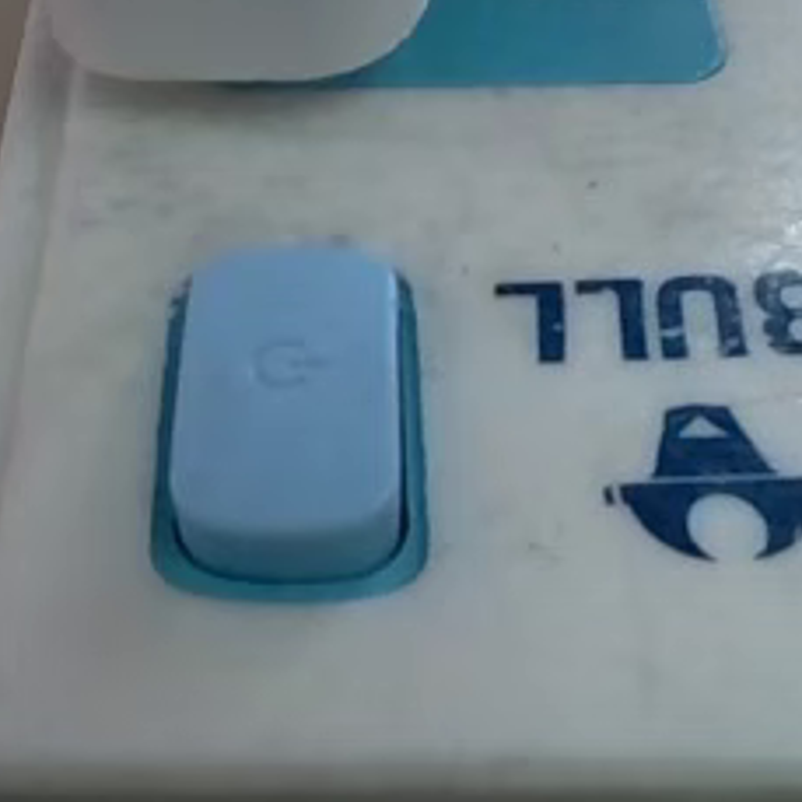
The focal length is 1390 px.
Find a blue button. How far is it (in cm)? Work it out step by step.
Position in the image: (285, 464)
Endpoints: (173, 413), (401, 413)
Span in pixels = 401 - 173 = 228 px
Actual span ≈ 1.1 cm
Depth = focal length · actual span / span in pixels = 1390 · 1.1 / 228 = 6.7 cm
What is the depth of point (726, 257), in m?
0.075
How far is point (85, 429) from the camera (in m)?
0.069
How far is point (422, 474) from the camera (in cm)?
6.7
